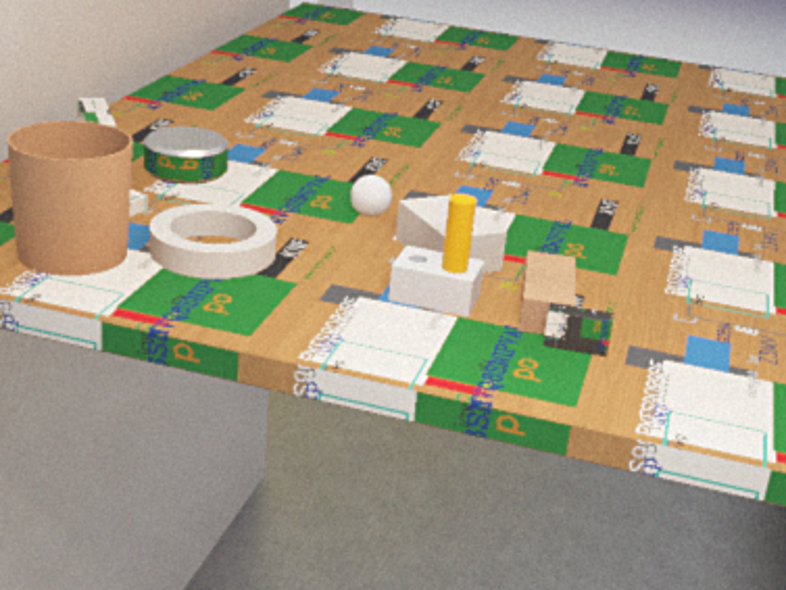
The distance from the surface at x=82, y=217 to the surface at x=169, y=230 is 0.089 metres.
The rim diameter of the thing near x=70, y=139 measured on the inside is 0.096 metres.
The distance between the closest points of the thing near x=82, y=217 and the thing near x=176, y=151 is 0.145 metres.
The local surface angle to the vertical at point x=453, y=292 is 0°.
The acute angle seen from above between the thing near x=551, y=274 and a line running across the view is 82°.
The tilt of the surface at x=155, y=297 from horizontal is 0°.
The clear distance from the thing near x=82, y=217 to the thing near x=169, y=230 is 0.018 metres.
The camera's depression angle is 25°.
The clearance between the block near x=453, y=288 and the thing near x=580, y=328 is 0.067 metres.
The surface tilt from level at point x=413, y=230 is 89°.
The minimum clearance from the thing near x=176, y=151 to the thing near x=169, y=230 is 0.108 metres.
